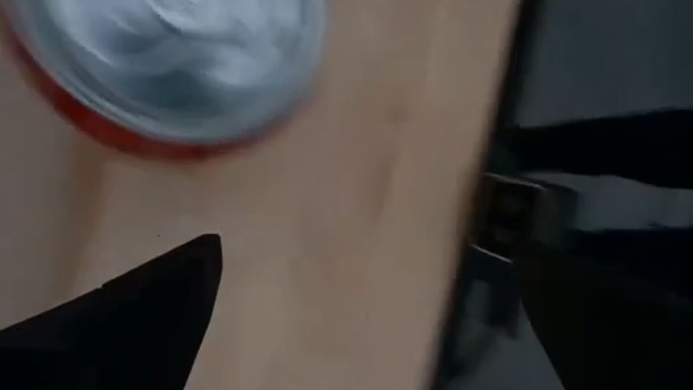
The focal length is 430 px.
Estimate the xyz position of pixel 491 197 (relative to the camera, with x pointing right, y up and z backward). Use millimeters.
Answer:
(80, -1, -241)

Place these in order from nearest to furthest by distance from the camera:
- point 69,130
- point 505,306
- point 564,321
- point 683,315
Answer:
point 683,315
point 564,321
point 69,130
point 505,306

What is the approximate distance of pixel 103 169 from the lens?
0.179 metres

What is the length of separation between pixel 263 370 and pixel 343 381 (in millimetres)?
48

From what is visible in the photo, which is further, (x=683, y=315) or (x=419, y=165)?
(x=419, y=165)

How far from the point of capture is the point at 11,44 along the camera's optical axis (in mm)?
159

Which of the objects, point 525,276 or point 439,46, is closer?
point 525,276

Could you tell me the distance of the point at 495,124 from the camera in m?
0.256

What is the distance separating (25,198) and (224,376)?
12.2 cm

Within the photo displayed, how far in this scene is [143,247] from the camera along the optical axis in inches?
7.48

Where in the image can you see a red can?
(156, 48)

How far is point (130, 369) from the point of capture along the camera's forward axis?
66 mm

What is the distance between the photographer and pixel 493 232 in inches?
9.30

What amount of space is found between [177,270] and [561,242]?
19.6 cm

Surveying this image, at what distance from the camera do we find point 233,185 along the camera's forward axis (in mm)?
202

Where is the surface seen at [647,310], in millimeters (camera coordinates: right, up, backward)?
(48, -18, -70)

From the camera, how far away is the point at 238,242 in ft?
0.679

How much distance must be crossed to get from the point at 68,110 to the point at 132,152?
0.097ft
